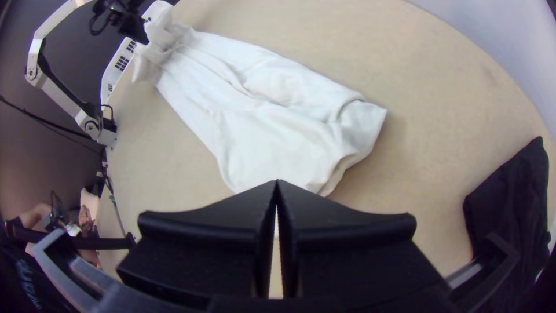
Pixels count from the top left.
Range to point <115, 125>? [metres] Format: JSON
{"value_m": 0.476}
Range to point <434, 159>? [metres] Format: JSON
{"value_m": 0.170}
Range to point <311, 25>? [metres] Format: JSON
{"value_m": 0.282}
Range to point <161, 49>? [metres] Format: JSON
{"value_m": 0.381}
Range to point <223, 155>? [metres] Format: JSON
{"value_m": 0.237}
